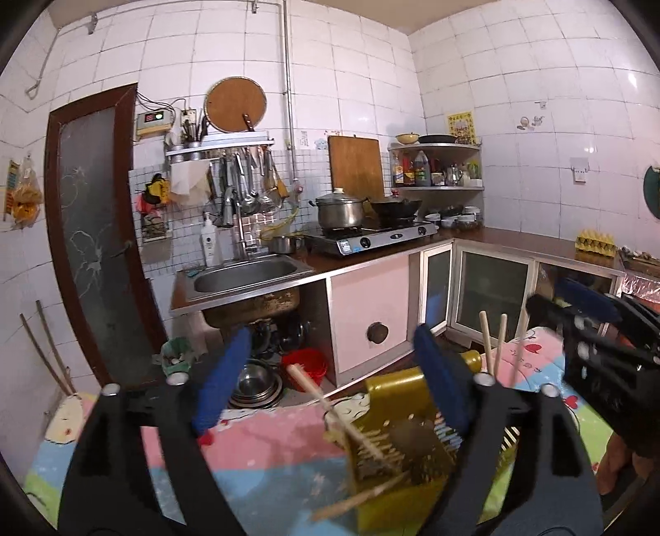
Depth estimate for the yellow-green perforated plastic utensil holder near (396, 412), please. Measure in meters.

0.178 meters.

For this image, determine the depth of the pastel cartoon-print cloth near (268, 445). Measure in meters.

0.260 meters.

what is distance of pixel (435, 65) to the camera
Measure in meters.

1.643 meters.

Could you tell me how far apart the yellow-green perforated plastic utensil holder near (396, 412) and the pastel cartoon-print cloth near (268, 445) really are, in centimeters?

19.3 centimeters.

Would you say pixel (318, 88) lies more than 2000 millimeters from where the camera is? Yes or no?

No.

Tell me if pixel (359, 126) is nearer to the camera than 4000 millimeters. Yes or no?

Yes.

